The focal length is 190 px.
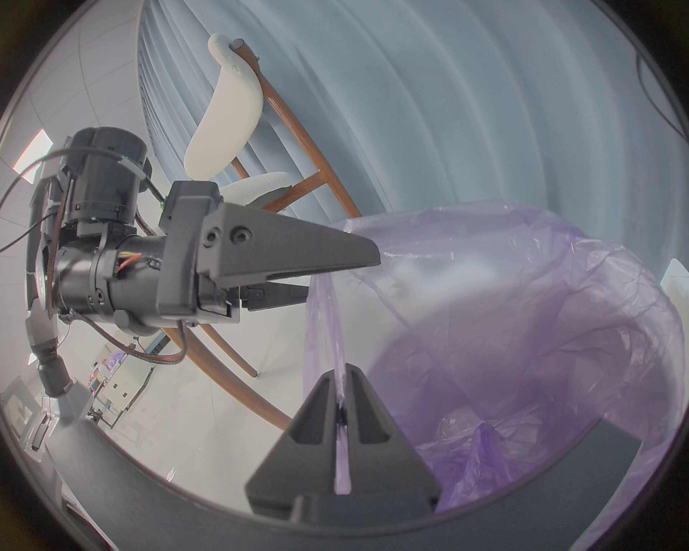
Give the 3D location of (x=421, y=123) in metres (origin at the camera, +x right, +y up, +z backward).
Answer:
(0.147, 0.286, -0.278)

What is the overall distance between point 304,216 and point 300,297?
1.687 ft

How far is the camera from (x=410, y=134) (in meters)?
0.292

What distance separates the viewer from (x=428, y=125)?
27.7 centimetres

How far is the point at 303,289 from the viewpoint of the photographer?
0.540ft

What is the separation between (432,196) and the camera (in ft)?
1.151

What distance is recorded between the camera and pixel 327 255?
0.065 metres

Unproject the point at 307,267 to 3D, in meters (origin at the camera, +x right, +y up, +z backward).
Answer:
(-0.012, 0.003, -0.061)

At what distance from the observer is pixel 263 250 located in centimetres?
5.5

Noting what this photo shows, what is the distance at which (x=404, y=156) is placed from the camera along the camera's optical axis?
1.036ft

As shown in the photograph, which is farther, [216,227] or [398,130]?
[398,130]

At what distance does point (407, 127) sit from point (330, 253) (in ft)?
1.213

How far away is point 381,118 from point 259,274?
1.250 feet

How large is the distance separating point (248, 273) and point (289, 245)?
0.016 meters

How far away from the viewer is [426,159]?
31.3cm

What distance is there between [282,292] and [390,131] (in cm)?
34.7

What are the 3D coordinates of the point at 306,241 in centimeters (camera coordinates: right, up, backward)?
(-1.2, 1.1, -6.2)

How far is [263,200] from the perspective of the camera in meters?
0.285

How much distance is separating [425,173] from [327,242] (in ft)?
1.200
